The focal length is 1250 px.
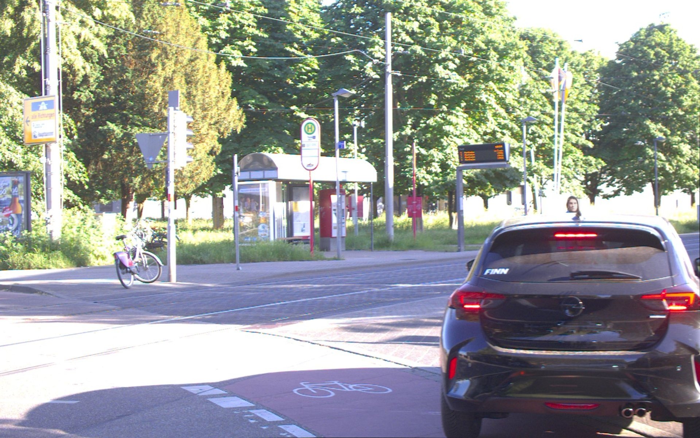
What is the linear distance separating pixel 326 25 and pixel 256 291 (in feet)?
133

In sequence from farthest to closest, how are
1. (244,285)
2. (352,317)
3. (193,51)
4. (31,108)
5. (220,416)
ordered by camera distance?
1. (193,51)
2. (31,108)
3. (244,285)
4. (352,317)
5. (220,416)

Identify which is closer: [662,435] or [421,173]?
[662,435]

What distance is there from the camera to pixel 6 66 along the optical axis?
38.1 meters

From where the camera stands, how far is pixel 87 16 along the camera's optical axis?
124 feet

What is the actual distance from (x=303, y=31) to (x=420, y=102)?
6.87m

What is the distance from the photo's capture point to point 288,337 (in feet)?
47.3

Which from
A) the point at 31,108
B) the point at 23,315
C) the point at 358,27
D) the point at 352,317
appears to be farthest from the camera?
the point at 358,27

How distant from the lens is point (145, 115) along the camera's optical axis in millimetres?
40785

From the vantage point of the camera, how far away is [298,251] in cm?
3272

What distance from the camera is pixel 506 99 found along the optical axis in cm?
5939

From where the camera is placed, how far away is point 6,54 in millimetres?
38453

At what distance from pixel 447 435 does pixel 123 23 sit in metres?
34.9

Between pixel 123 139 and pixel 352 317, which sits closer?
pixel 352 317

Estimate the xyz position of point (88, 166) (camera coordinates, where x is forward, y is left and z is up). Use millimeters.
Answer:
(39232, 8137, 1486)

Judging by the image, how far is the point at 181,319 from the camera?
56.4 feet

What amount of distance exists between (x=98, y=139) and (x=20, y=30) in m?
6.64

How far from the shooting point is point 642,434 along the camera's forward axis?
707 centimetres

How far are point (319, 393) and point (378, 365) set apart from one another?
1711mm

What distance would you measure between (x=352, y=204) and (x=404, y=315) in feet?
78.8

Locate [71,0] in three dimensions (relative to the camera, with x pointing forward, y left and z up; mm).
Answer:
(37038, 8185, 6305)

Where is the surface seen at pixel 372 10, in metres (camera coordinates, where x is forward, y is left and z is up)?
(50.64, -0.98, 8.20)

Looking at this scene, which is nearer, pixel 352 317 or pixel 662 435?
pixel 662 435
